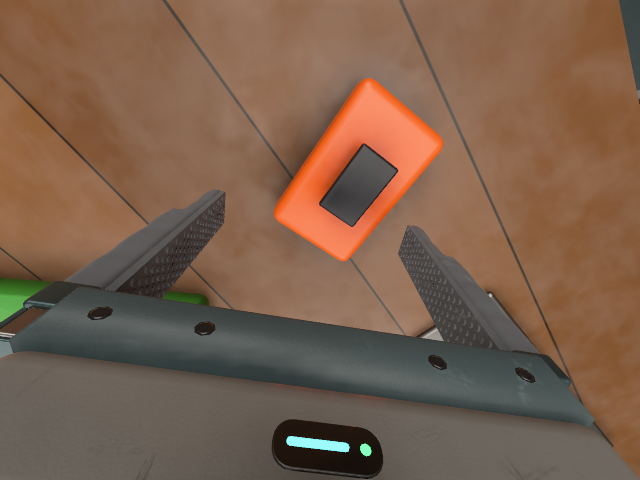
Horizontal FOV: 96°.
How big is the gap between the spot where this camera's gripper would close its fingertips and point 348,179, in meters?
0.040

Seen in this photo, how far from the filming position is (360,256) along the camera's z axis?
293mm

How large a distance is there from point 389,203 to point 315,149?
0.240 feet

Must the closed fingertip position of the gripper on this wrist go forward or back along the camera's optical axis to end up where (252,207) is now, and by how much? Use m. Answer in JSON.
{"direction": "forward", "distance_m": 0.063}

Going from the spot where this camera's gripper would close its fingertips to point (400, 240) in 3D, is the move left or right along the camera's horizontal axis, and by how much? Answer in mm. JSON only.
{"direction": "right", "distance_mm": 82}

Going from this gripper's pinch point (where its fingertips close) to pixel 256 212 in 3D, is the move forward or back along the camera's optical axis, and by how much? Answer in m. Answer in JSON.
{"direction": "forward", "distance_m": 0.065}

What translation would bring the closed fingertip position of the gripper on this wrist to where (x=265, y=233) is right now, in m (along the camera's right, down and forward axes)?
(-0.050, 0.005, 0.074)

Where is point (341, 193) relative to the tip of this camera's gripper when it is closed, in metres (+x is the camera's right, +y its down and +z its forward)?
(0.019, -0.023, 0.006)

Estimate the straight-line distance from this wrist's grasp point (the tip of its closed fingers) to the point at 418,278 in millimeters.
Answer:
79

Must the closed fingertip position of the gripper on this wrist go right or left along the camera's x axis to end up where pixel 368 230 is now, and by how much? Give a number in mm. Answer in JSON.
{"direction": "right", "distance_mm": 44}

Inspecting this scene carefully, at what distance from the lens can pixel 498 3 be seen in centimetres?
20.9

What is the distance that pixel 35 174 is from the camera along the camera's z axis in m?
0.258

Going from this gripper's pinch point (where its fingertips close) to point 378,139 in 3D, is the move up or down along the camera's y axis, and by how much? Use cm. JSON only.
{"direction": "up", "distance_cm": 6.3}

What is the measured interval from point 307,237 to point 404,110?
0.122 m

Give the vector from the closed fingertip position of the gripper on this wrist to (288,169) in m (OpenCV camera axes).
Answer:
(-0.025, -0.051, 0.049)

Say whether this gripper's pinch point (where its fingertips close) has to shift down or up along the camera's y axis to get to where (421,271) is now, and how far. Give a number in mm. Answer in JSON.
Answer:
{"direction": "down", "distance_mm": 30}

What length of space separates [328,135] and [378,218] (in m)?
0.077

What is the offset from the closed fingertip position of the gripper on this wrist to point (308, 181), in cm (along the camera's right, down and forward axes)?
(-0.6, -3.4, 1.9)

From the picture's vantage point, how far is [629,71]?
22.7cm

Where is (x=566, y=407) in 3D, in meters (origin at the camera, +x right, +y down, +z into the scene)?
(0.058, 0.040, 0.069)
